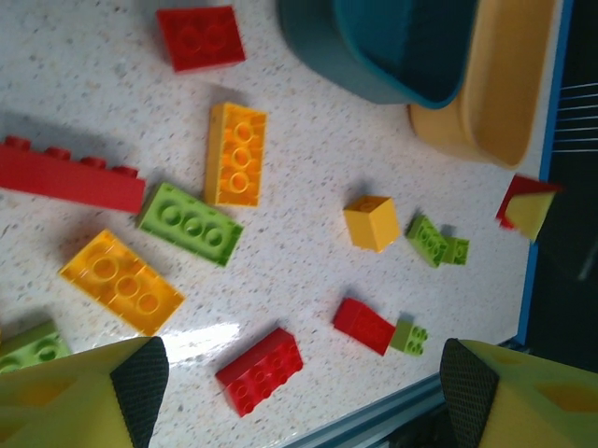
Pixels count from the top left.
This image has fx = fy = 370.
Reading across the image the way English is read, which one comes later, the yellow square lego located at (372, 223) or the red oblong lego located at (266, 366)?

the yellow square lego

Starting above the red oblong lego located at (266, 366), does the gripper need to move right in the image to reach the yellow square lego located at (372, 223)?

yes

